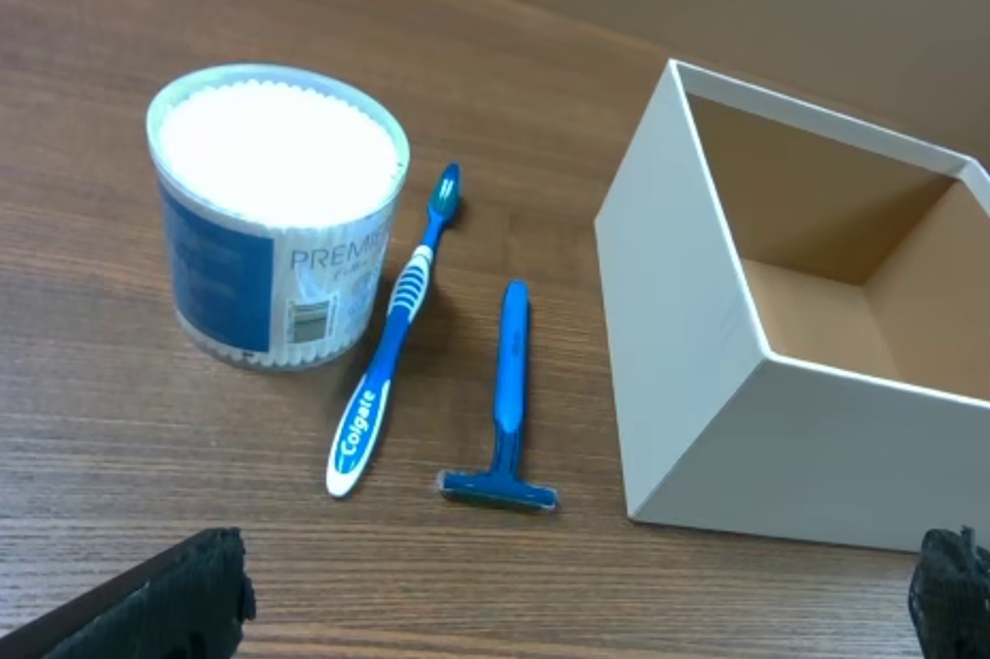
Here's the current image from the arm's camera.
forward distance from the fingertips along the tool axis to the container near [884, 389]: 0.118 m
fingertip distance (the toothbrush near [361, 421]): 0.169 m
required lateral move for the container near [884, 389]: Right
